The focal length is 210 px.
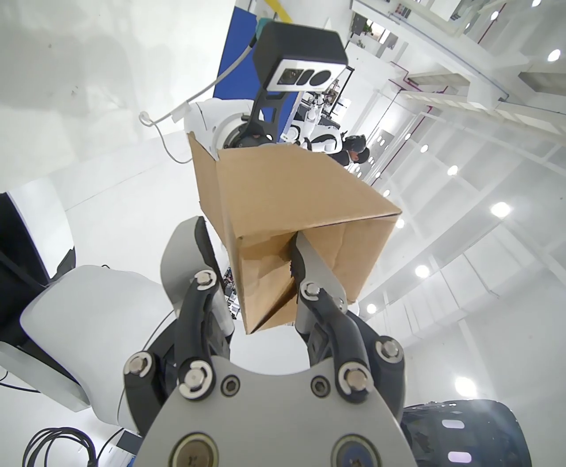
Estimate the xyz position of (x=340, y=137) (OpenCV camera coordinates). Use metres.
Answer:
(0.684, -1.076, 2.212)

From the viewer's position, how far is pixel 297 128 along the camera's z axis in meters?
2.24

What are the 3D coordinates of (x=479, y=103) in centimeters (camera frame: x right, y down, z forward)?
(483.6, -323.4, 456.5)

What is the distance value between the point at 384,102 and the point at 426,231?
4.49m

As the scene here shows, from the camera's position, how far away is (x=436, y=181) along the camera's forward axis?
5688mm

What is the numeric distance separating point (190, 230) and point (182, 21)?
426 mm

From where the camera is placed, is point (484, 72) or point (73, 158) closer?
point (73, 158)

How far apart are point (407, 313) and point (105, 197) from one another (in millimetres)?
6206

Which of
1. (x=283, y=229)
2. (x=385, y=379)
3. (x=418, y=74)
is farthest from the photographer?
(x=418, y=74)

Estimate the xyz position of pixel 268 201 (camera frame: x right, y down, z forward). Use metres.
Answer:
(-0.004, -0.020, 0.109)

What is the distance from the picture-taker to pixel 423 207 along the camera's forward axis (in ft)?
18.88

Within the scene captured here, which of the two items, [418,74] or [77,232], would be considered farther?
[418,74]

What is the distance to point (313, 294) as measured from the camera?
0.08 meters

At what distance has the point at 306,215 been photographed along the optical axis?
10.2 cm

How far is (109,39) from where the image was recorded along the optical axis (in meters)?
0.23

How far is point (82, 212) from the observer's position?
1.14 metres

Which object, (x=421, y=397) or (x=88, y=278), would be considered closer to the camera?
(x=88, y=278)

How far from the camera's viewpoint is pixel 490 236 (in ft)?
13.34

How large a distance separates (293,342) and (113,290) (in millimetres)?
322

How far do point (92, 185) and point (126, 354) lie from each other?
1.25 metres

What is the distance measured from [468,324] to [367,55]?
293.35 inches

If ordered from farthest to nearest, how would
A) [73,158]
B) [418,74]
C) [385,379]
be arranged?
[418,74]
[73,158]
[385,379]

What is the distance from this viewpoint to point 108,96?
27.5cm
